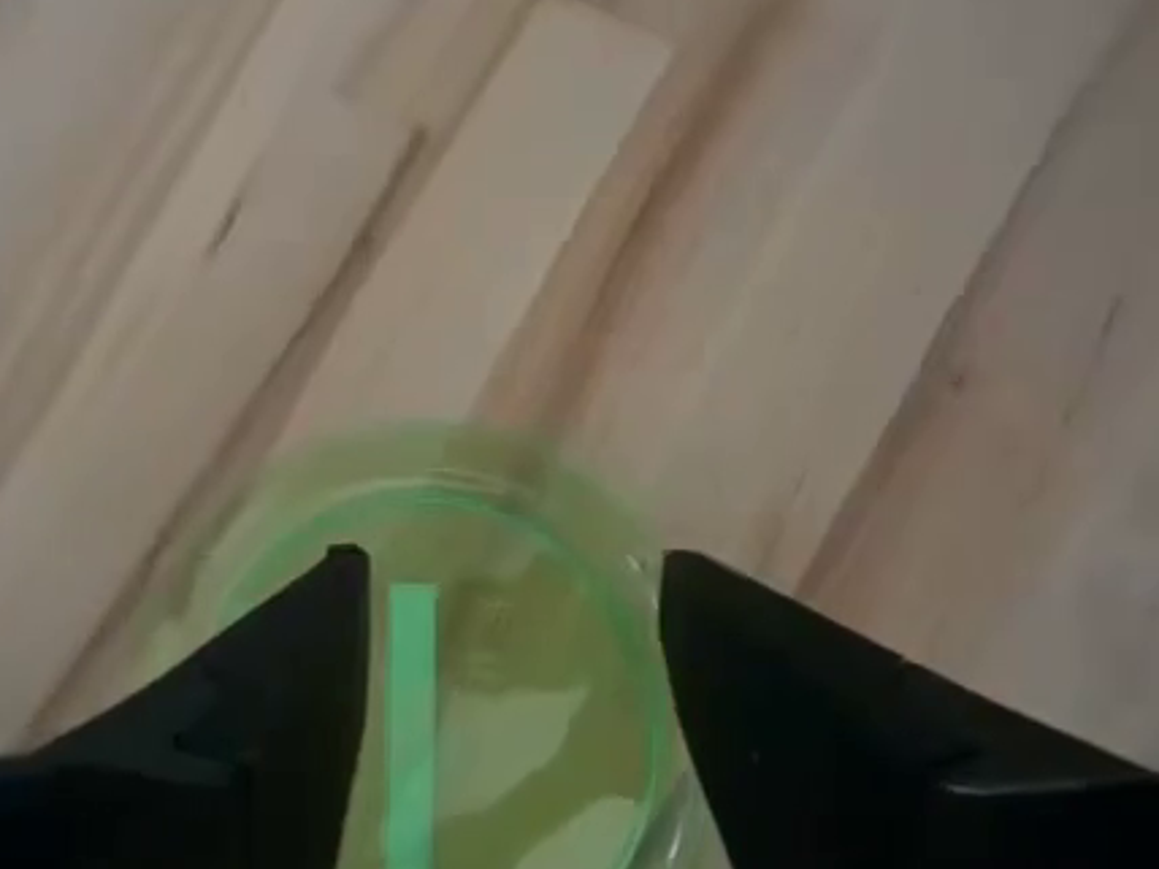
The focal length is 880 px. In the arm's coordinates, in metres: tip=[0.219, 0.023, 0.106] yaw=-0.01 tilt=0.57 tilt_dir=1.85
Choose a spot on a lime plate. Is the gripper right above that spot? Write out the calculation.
Lime plate: at (458, 637)
Spot straight below the gripper: (575, 606)
Error right in the picture ≈ -0.030 m
Error up in the picture ≈ -0.007 m
Picture right, in the arm's axes = (cos(yaw), sin(yaw)) = (cos(-0.01), sin(-0.01)) = (1.000, -0.010)
Picture up, in the arm's axes = (-sin(yaw), cos(yaw)) = (0.010, 1.000)
Move = error right · picture right + error up · picture up = -0.030 · (1.000, -0.010) + (-0.007) · (0.010, 1.000) = (-0.030, -0.007) m
Goal = tip + move = (0.219, 0.023) + (-0.030, -0.007) = (0.189, 0.016) m
Length of the move = √((-0.030)² + (-0.007)²) = 0.031 m
Lined up (within 0.02 m)? 0.031 ≥ 0.02, so no
